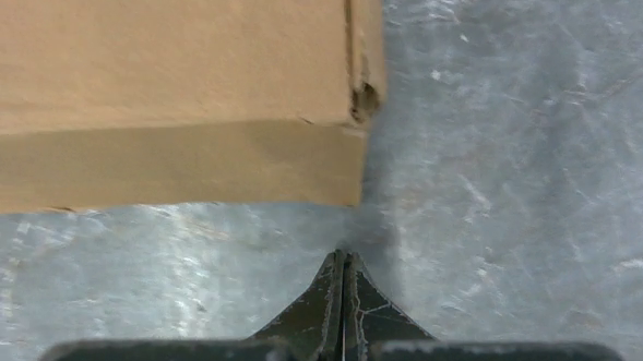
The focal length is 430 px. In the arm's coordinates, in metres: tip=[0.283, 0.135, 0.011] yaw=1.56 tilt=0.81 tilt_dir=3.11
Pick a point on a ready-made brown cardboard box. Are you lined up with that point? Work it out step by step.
Ready-made brown cardboard box: at (173, 76)
Where the gripper would land if it went straight down: (343, 261)
Error right in the image ≈ -0.046 m
Error up in the image ≈ 0.057 m
Image right, in the arm's axes = (cos(yaw), sin(yaw)) = (cos(1.56), sin(1.56)) = (0.011, 1.000)
Image up, in the arm's axes = (-sin(yaw), cos(yaw)) = (-1.000, 0.011)
Move = error right · image right + error up · image up = -0.046 · (0.011, 1.000) + 0.057 · (-1.000, 0.011) = (-0.058, -0.045) m
Target = tip + move = (0.283, 0.135) + (-0.058, -0.045) = (0.225, 0.090) m
Distance to move = √((-0.058)² + (-0.045)²) = 0.073 m
Lined up (within 0.02 m)? 0.073 ≥ 0.02, so no
